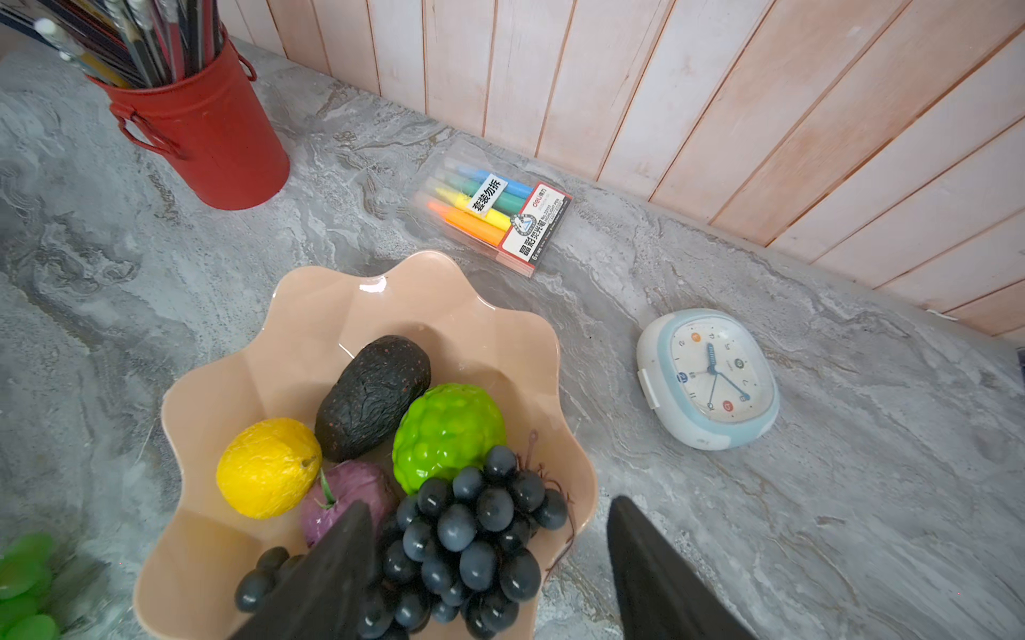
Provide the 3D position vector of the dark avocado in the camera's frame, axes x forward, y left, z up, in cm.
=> (22.9, 6.4, -3.8)
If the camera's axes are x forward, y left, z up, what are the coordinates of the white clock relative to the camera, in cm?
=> (28.0, -16.9, -3.8)
